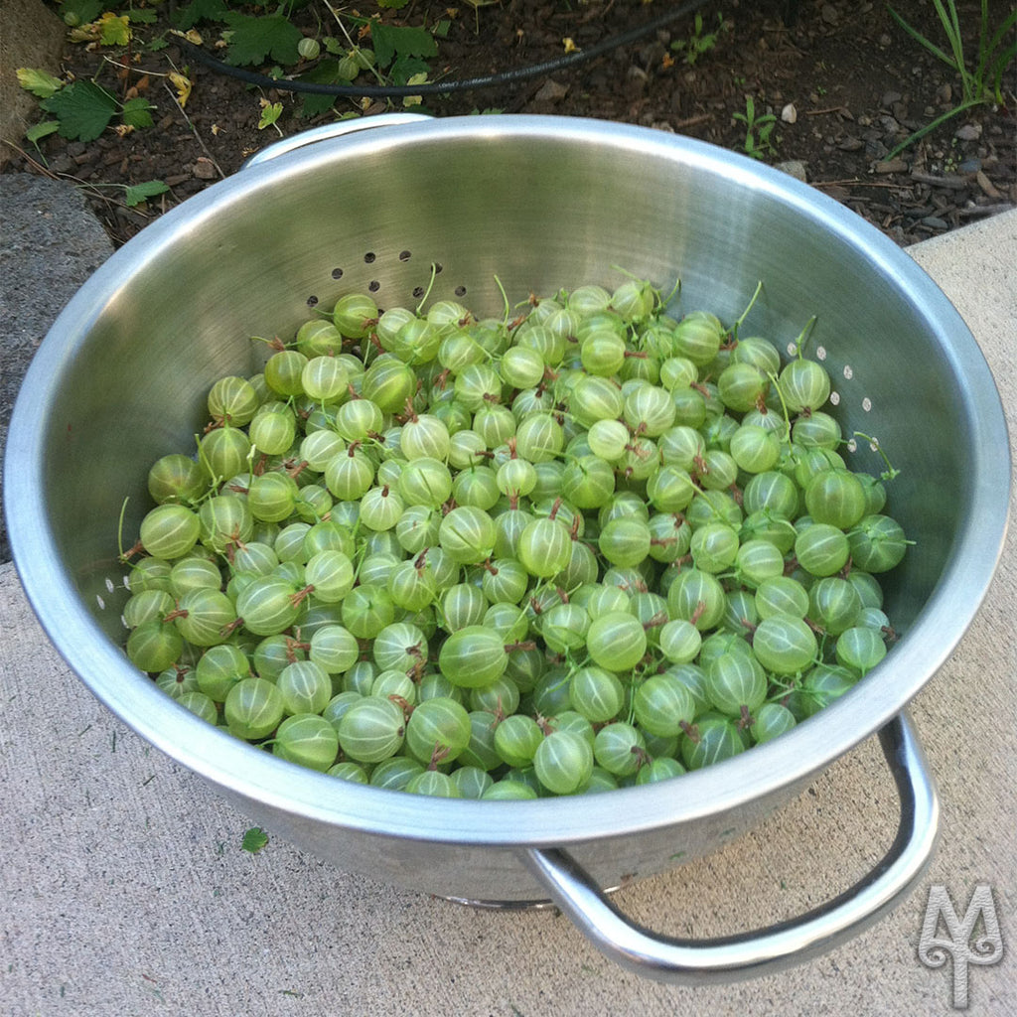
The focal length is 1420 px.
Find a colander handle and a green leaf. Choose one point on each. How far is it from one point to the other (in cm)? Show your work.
Colander handle: at (772, 938), depth ≈ 29.0 cm
Green leaf: at (261, 40), depth ≈ 62.3 cm
Offset in the image plane ≈ 33.6 cm
Depth offset = 62.3 - 29.0 = 33.3 cm
Distance = sqrt(offset in the image plane^2 + depth offset^2) = sqrt(33.6^2 + 33.3^2) = 47.3 cm
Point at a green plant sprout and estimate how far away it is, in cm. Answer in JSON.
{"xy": [757, 130], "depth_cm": 61.7}
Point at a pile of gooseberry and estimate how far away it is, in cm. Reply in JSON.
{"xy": [512, 547], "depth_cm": 37.3}
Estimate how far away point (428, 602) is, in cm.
36.5
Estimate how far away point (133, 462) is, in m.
0.39
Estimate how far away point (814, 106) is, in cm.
62.4
